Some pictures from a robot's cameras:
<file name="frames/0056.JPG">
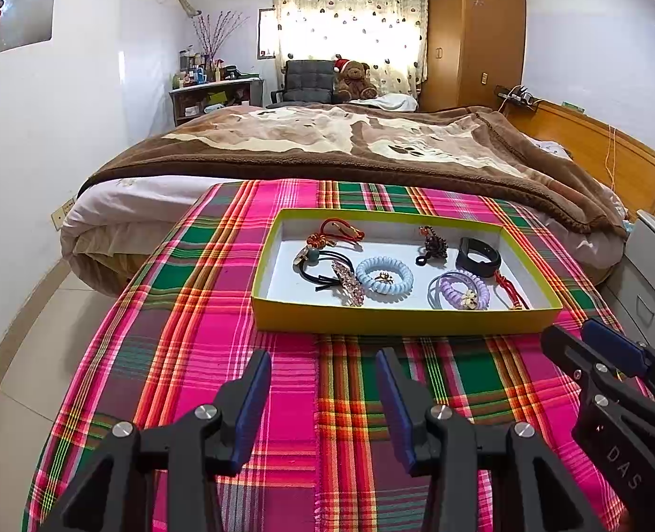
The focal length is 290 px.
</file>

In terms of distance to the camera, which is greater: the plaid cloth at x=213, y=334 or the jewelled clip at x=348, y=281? jewelled clip
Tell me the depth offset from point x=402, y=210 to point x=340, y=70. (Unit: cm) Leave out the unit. 171.4
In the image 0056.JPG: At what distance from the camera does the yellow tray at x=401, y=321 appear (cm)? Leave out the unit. 20.7
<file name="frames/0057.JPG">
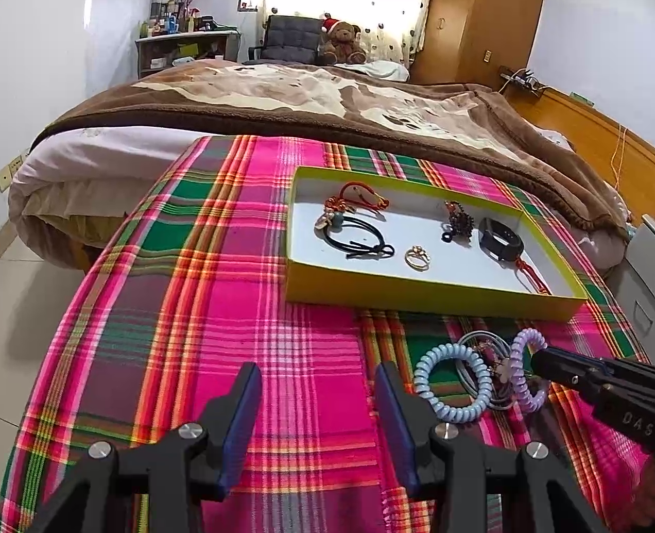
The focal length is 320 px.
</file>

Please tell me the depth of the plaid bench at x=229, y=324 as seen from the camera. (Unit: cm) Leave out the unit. 18.3
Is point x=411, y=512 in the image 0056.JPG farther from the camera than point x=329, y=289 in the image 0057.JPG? Nope.
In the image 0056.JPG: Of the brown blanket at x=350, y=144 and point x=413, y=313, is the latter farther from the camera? Nope.
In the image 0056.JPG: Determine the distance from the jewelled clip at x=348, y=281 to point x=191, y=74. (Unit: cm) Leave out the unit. 263.4
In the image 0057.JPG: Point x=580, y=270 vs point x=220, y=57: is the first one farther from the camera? Nope.
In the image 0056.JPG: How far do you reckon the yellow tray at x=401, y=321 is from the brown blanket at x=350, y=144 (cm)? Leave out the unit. 81.0
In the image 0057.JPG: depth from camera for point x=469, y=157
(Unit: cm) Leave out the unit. 59.4
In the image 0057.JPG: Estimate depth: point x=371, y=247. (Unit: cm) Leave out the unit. 25.2
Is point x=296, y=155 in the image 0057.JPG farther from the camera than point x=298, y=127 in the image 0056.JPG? Nope.
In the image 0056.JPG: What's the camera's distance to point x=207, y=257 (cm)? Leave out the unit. 29.2
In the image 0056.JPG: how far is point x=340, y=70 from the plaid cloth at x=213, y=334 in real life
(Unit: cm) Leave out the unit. 260.3
